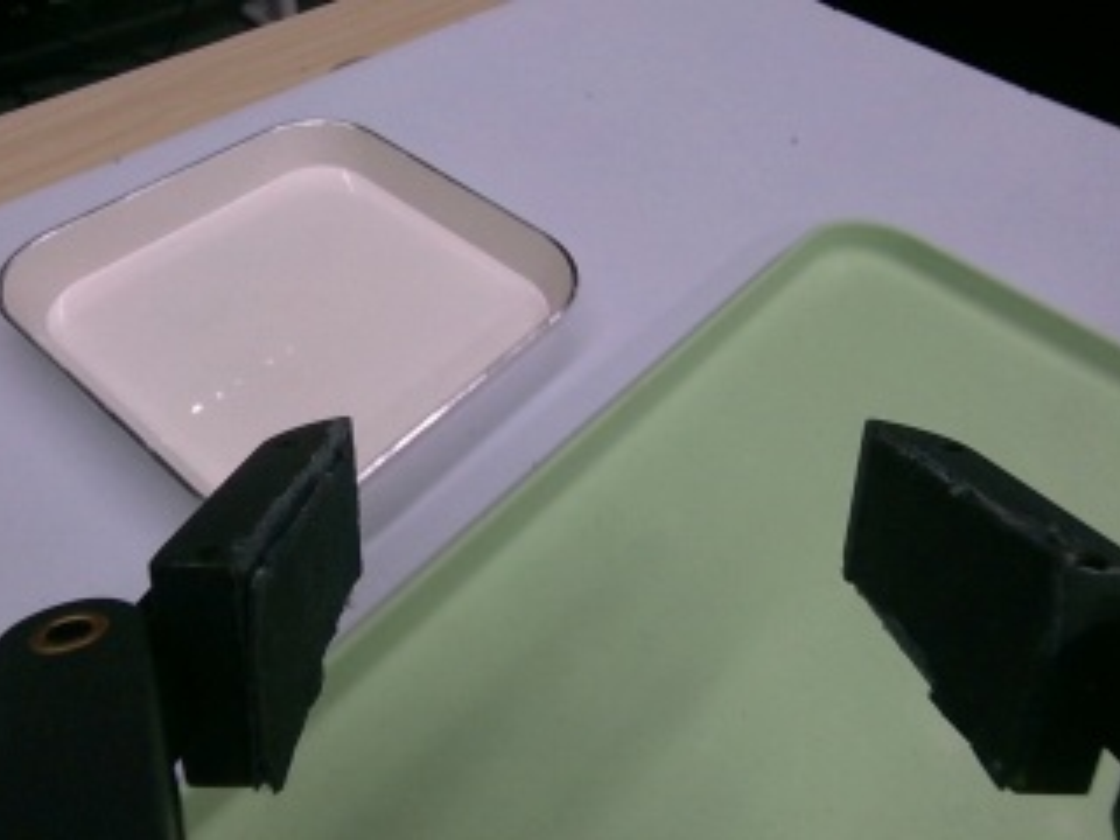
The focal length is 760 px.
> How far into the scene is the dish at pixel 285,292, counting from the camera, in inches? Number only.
10.9
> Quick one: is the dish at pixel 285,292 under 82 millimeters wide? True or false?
False.
